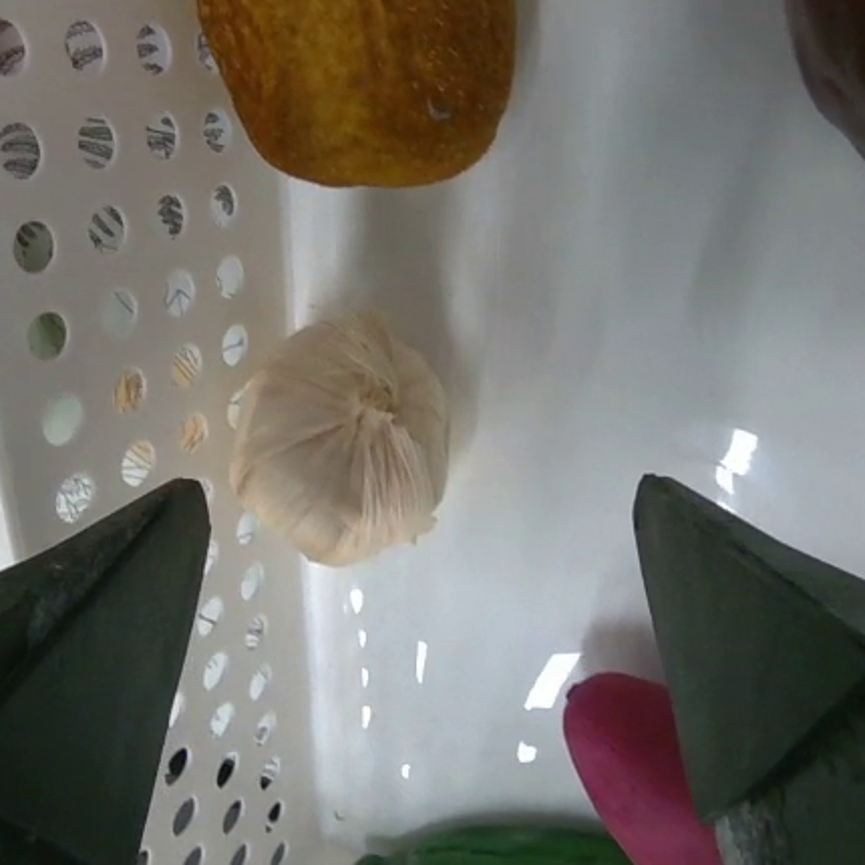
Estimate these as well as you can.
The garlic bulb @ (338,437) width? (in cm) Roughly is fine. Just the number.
5
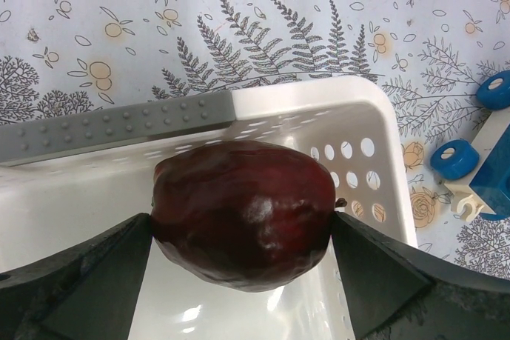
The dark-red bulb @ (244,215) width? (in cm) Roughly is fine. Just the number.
8
